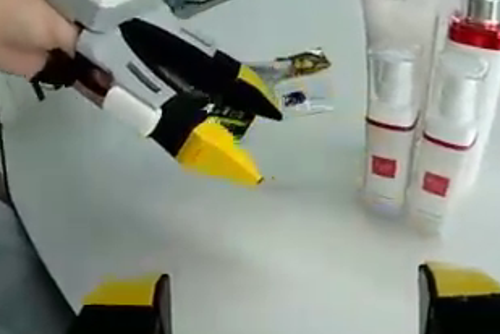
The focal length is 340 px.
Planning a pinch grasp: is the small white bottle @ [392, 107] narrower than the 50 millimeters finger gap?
Yes.
